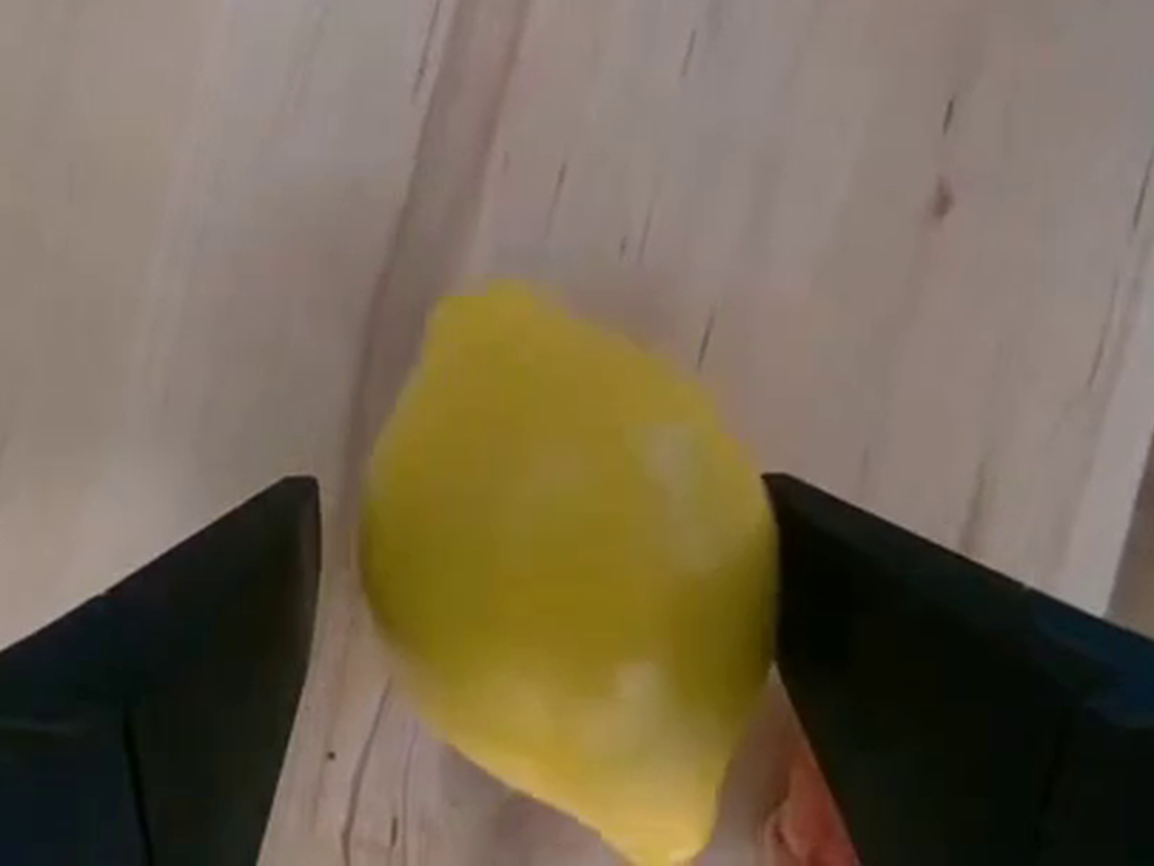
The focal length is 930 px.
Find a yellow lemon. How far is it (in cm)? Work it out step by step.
Location: (571, 554)
Endpoints: (488, 770), (660, 360)
Size in pixels = √((660 − 488)² + (770 − 360)²) = 445 px
Real size ≈ 4.7 cm
Depth = focal length × real size ÷ size in pixels = 930 × 4.7 ÷ 445 = 9.8 cm
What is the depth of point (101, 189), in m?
0.131
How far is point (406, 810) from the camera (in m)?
0.123
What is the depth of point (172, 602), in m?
0.073
